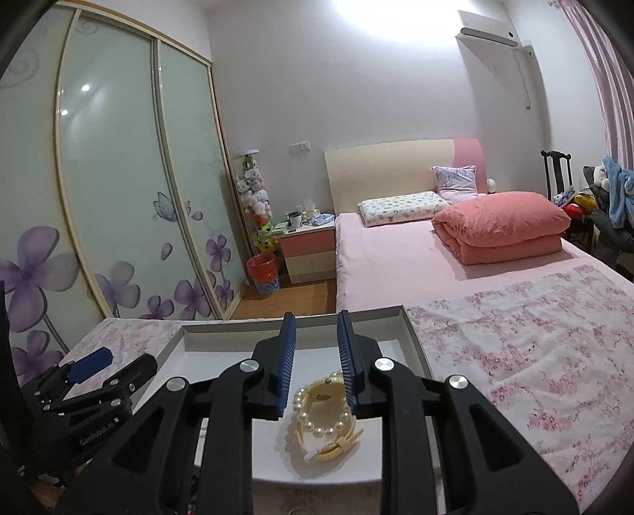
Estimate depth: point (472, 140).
It's roughly 1.74 meters from the lens.
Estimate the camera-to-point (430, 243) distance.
The depth is 1.25 meters.
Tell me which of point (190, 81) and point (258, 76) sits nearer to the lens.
Point (190, 81) is closest.
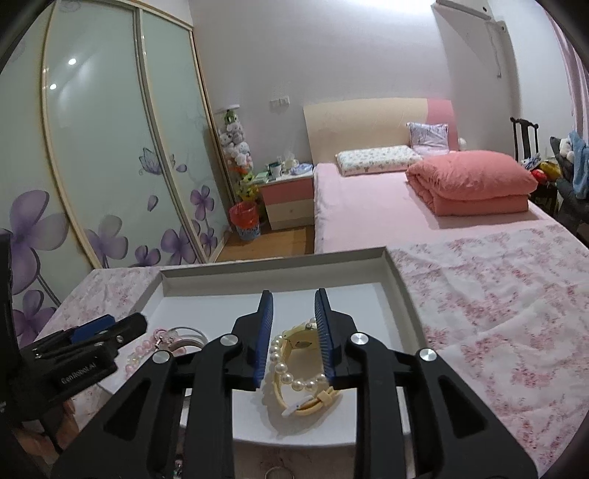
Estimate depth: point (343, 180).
It's roughly 1.54 meters from the lens.
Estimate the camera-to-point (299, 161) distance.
The depth is 2.05 meters.
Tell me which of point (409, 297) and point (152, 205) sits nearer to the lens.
Point (409, 297) is closest.
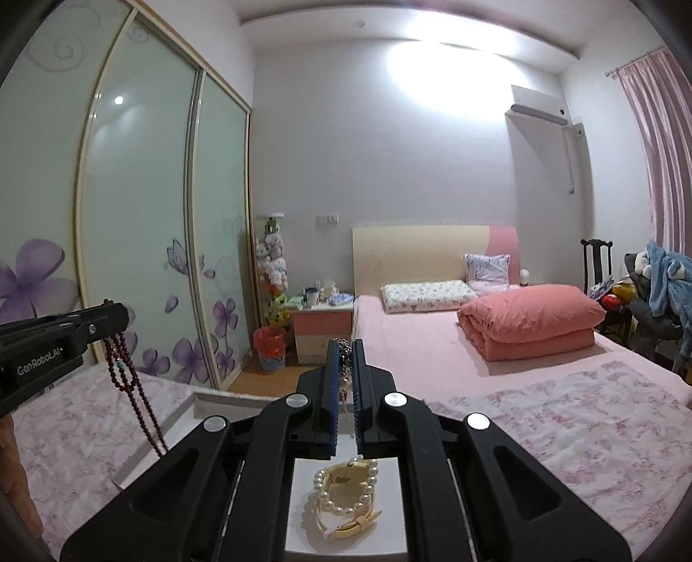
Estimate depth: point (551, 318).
It's roughly 0.90 meters from the lens.
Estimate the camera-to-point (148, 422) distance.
The depth is 0.27 meters.
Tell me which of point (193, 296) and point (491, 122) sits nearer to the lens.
Point (193, 296) is closest.
